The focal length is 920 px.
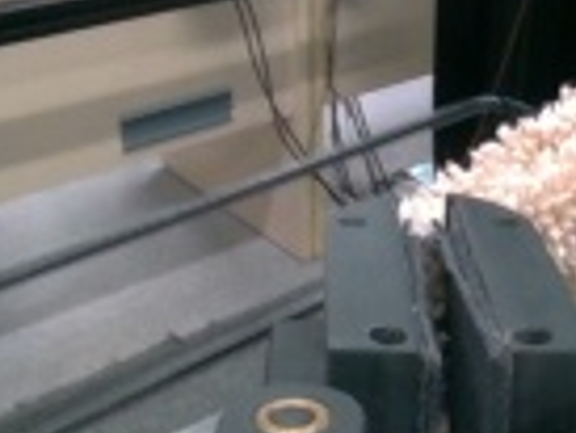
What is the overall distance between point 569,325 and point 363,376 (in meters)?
0.019

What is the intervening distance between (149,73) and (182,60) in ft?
0.205

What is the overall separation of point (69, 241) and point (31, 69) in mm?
618

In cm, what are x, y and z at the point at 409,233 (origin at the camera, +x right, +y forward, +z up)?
(1.5, 10.8, -0.2)

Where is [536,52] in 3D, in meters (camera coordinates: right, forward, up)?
(0.393, 1.426, 0.259)

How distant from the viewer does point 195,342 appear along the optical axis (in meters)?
1.592

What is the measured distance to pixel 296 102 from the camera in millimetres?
1644

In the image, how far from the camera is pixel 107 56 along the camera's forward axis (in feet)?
4.616

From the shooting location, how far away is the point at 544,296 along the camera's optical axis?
3.38 inches

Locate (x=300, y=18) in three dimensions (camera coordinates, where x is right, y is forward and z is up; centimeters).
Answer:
(2.4, 157.8, 34.0)

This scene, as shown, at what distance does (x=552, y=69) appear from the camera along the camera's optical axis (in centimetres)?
145.7

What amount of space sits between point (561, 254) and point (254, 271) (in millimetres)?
1674

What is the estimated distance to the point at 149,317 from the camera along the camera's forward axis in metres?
1.660

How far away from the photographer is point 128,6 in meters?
1.029

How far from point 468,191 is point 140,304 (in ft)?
5.243

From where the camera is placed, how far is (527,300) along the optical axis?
0.278 ft

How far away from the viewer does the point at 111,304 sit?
5.567 feet
